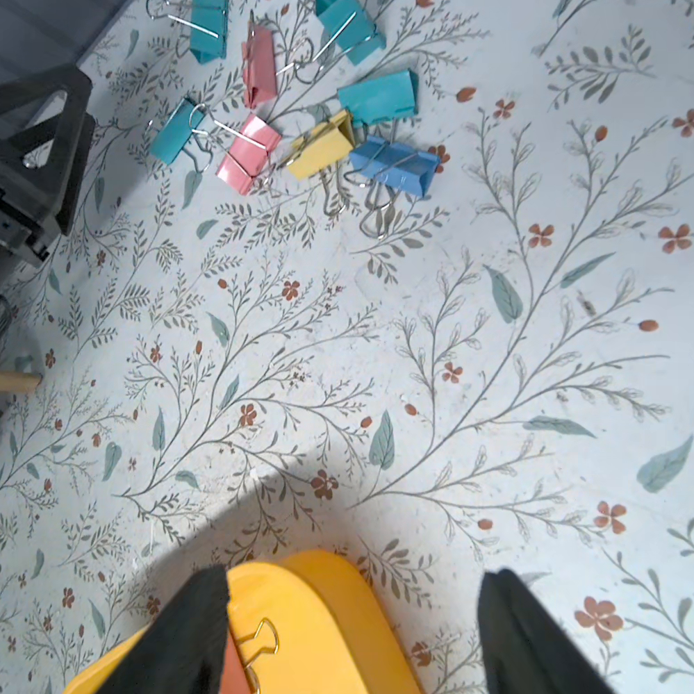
If the blue binder clip near <380, 99> were turned to face away from the pink binder clip near <246, 160>, which way would it face in the image, left or right? Answer in JSON. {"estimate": "right"}
If I tell someone standing where the camera is to look right of the blue binder clip near <380, 99> to find the pink binder clip near <246, 160>, is that correct advice? Answer in JSON. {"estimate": "no"}
